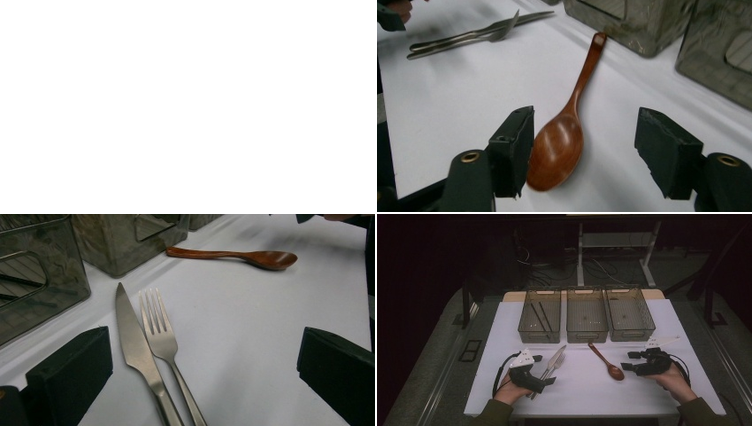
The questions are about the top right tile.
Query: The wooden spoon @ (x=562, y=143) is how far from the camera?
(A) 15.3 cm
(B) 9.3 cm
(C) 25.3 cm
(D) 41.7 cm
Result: A
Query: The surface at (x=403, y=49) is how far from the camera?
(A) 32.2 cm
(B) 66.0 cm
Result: A
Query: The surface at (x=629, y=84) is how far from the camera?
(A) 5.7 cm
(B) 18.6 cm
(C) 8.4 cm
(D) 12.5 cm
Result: B
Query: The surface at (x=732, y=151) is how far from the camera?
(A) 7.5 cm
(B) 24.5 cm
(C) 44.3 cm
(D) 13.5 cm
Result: D
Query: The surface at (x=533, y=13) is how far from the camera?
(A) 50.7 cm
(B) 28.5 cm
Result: B
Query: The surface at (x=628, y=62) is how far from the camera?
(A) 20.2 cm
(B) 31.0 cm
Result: A
